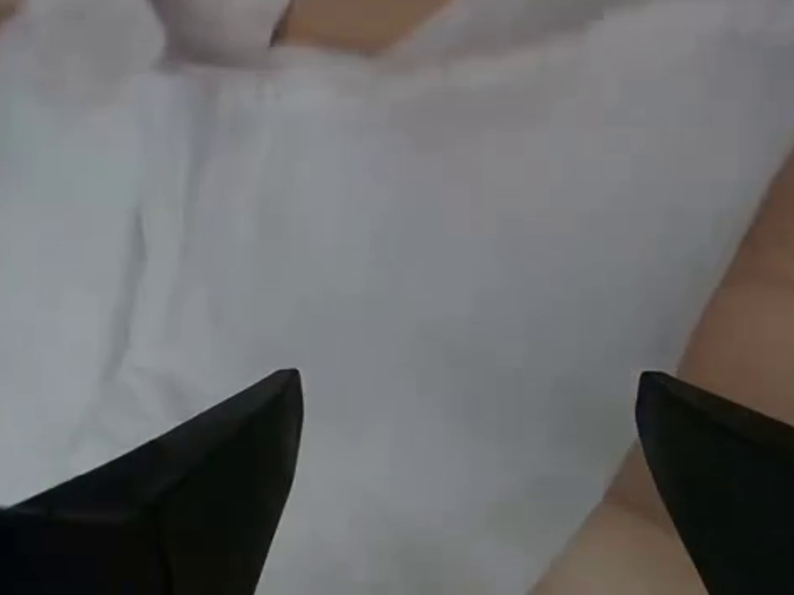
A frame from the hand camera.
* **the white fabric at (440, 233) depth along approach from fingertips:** 6 centimeters
